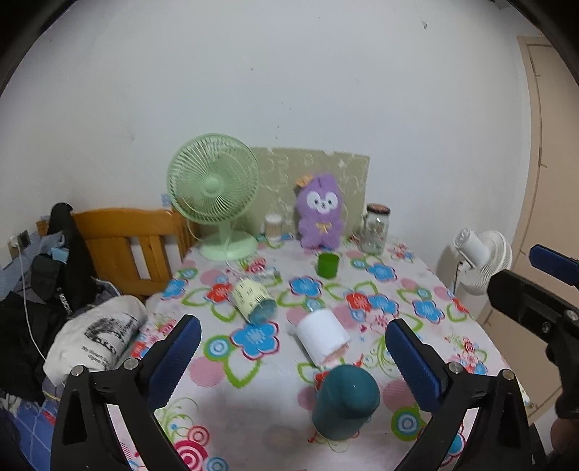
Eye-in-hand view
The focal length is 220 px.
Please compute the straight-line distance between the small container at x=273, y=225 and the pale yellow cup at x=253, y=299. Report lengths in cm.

36.1 centimetres

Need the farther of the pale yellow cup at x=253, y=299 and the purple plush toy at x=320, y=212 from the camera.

the purple plush toy

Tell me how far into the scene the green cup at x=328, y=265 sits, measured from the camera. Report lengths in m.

0.510 metres

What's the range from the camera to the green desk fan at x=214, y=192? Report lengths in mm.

452 millimetres

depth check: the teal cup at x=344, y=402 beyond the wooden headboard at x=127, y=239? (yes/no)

no

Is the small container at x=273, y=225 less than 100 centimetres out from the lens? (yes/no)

yes

